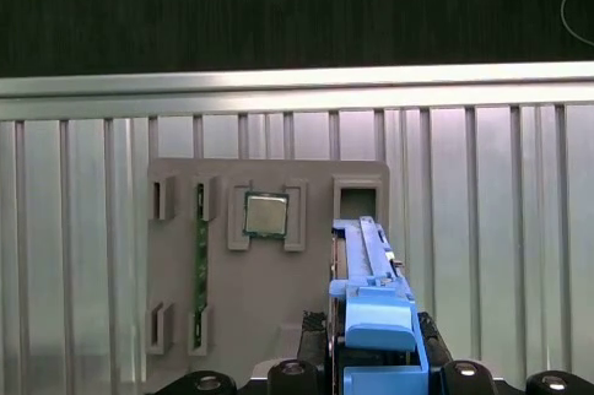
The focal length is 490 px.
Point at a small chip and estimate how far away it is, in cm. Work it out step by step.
Pixel: (265, 209)
Opposite edges: (264, 235), (267, 194)
Size in the image = sqrt((267 - 264)**2 + (235 - 194)**2) = 41 px
Physical size ~ 3.5 cm
Depth = focal length * physical size / size in the image = 490 * 3.5 / 41 = 41.8 cm
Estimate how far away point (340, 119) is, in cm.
42.6
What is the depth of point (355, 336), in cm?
12.0
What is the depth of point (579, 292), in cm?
42.5
